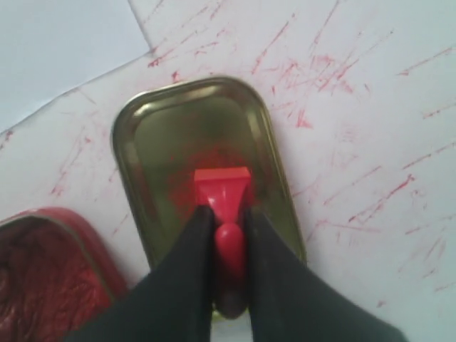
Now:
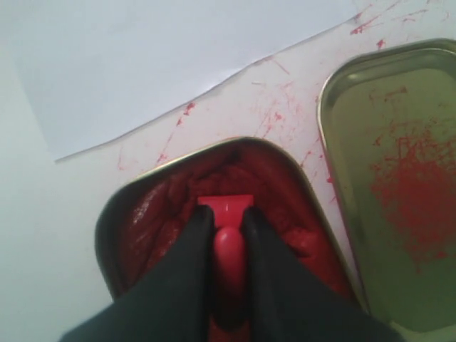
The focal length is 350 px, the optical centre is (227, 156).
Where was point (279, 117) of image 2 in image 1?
[88, 141]
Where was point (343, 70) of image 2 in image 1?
[136, 103]
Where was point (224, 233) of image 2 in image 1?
moved
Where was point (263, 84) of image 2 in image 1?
[72, 113]
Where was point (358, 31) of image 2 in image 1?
[154, 64]
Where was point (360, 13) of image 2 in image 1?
[156, 47]
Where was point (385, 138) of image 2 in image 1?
[178, 158]
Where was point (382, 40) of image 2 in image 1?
[176, 72]
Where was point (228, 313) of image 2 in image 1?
out of view
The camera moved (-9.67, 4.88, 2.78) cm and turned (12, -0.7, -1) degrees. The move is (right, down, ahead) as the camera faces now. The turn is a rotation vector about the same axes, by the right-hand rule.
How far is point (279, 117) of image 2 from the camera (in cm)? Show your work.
Match in image 1: (88, 141)
Lens distortion: small
With the camera's turn undone = (88, 141) rotated by (-12, 0.7, 1) degrees = (91, 212)
Shift in x = 91 - 279 = -188 px
Pixels from centre = 91 - 227 = -136 px
Depth = (focal length * move right - pixels from centre * move ahead) / shift = (350 * (-9.67) - (-136) * 2.78) / (-188) = (-3384.5 - (-378.08)) / (-188) = -3006.42 / (-188) = 16.0 cm
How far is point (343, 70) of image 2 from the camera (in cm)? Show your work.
Match in image 1: (136, 103)
Lens distortion: small
With the camera's turn undone = (136, 103) rotated by (-12, 0.7, 1) degrees = (142, 175)
Shift in x = 142 - 343 = -201 px
Pixels from centre = 142 - 227 = -85 px
Depth = (focal length * move right - pixels from centre * move ahead) / shift = (350 * (-9.67) - (-85) * 2.78) / (-201) = (-3384.5 - (-236.3)) / (-201) = -3148.2 / (-201) = 15.7 cm
